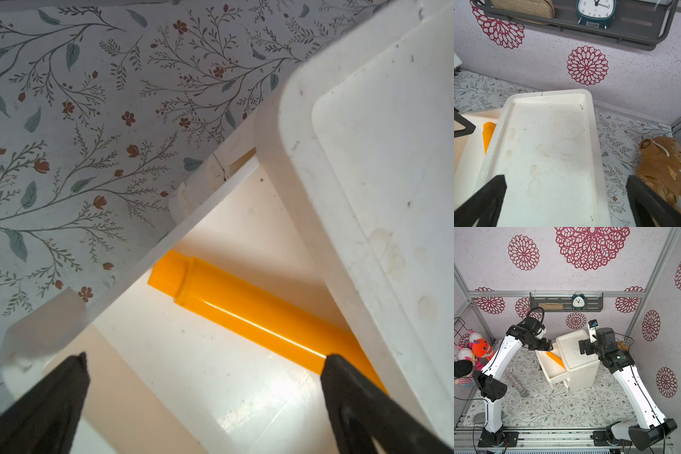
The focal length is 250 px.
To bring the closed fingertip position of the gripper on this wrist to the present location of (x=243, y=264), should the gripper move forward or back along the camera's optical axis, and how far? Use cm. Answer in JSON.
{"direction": "forward", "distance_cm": 8.3}

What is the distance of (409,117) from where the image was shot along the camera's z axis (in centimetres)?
12.9

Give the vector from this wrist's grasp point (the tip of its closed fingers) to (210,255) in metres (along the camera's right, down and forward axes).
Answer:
(-0.006, -0.031, 0.077)

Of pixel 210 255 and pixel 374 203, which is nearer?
pixel 374 203

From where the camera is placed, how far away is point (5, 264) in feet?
0.882

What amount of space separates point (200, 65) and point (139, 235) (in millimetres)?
233

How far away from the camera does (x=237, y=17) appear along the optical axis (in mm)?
365

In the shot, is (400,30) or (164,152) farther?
(164,152)

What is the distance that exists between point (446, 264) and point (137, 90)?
34.1 cm

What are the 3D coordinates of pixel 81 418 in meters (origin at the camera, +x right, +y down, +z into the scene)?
(-0.068, 0.084, 0.115)

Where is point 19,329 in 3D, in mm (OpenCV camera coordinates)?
(-90, 42, 105)

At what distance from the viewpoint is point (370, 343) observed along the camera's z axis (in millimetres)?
125

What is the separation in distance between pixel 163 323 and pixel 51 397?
102mm

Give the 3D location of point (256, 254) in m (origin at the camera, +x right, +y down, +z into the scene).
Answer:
(0.019, 0.018, 0.180)

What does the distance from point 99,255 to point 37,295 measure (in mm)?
77

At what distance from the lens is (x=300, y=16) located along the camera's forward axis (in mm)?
400

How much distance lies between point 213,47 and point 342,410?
39.8cm

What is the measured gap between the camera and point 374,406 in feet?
0.232

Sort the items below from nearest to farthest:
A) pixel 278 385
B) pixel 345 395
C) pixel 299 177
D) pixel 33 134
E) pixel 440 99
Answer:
pixel 345 395
pixel 299 177
pixel 440 99
pixel 278 385
pixel 33 134

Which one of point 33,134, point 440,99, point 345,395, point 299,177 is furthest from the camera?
point 33,134

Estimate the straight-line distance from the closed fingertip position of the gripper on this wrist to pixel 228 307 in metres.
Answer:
0.065

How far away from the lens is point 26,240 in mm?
276

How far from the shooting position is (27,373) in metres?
0.099

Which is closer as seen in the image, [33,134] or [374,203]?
[374,203]

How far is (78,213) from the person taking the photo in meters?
0.296

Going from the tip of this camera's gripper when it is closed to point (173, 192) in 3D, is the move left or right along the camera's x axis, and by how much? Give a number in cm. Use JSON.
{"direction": "left", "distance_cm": 6.6}

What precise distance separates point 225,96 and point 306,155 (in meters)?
0.287
